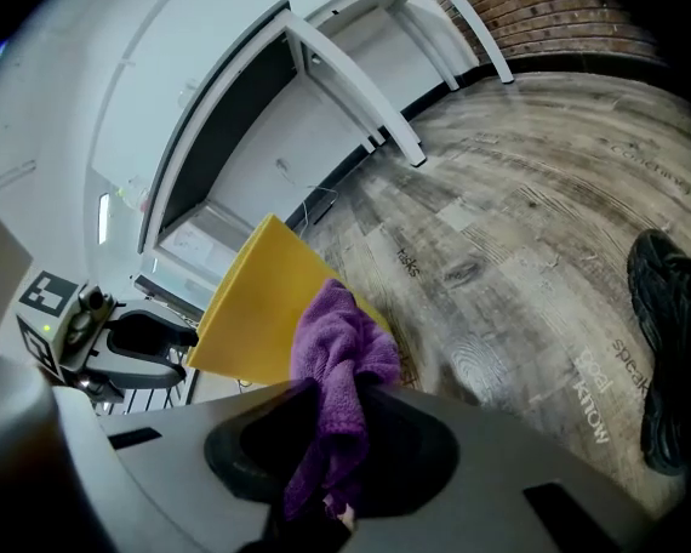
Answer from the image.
### For the log: distance between the surface at 201,167 and the surface at 250,167?
42.8 cm.

### Find which of the surface at 192,315 and the surface at 359,228 lies farther from the camera.
The surface at 192,315.

### Less than 200 cm from the camera: is that where the surface at 201,167 is? Answer yes or no.
Yes.

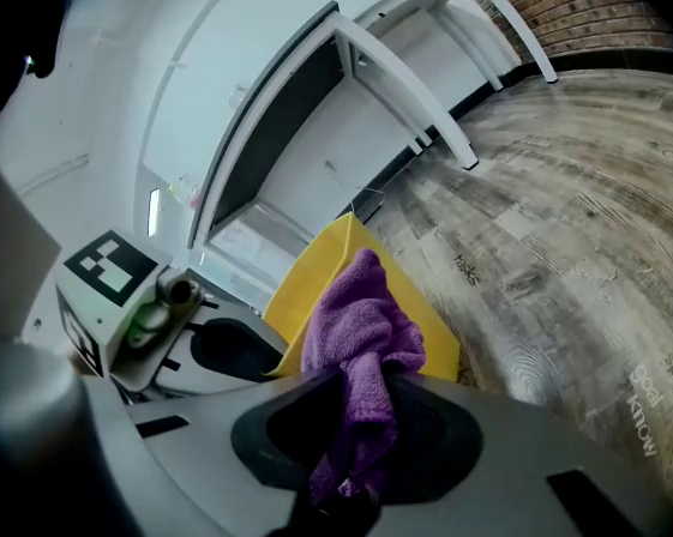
### For the log: distance between the surface at 283,167 and the surface at 346,376?
149.8 cm.

### Find which of the surface at 378,137 and the surface at 480,150 lies farther from the camera.
The surface at 378,137.

### Less than 10 cm from the camera: is that where the surface at 233,396 is? Answer yes or no.
Yes.

